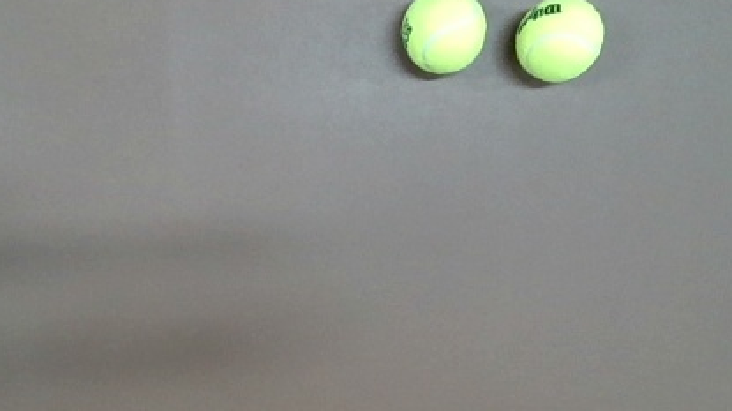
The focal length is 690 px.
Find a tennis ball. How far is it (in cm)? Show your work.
Location: (443, 22)
Endpoints: (401, 29), (485, 29)
Size in the image = 485 - 401 = 84 px
True size: about 6.7 cm
Distance from the camera = focal length * true size / size in the image = 690 * 6.7 / 84 = 55.0 cm
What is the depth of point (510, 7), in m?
0.586
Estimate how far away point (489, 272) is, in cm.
62.8
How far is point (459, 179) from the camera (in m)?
0.613
